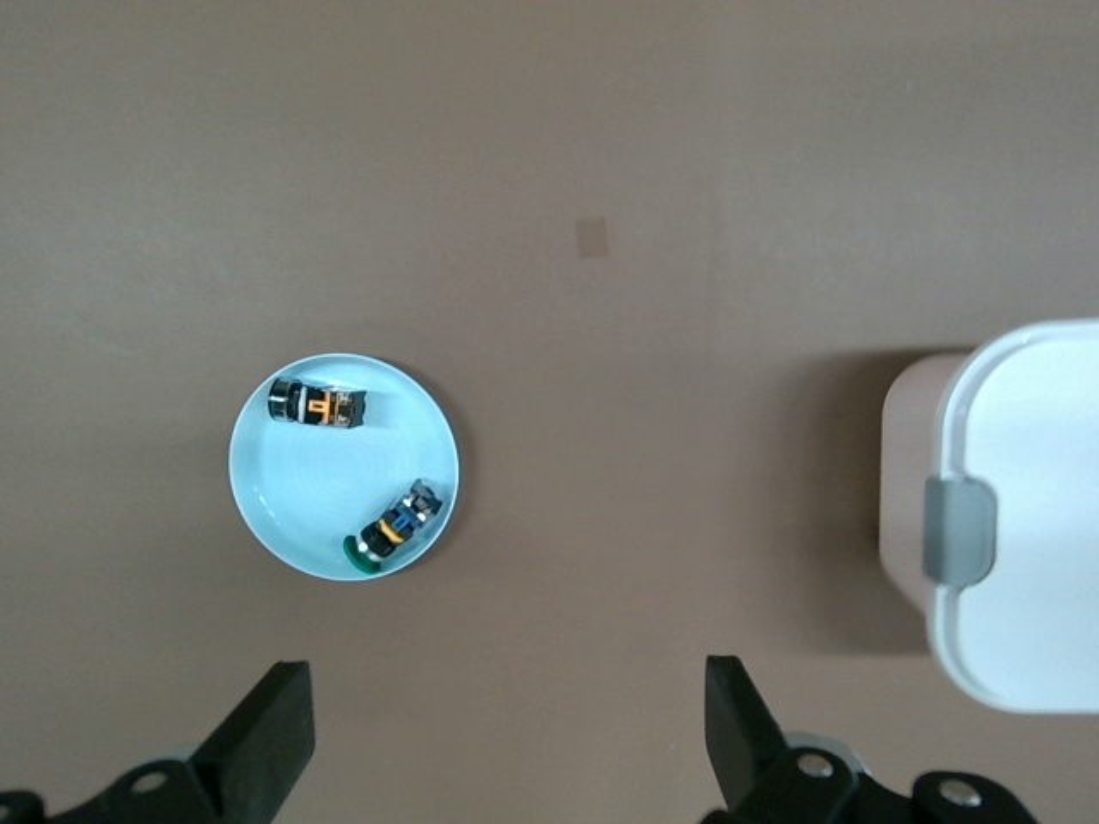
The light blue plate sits 55.1 cm from the camera.
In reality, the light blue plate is 18.6 cm wide.
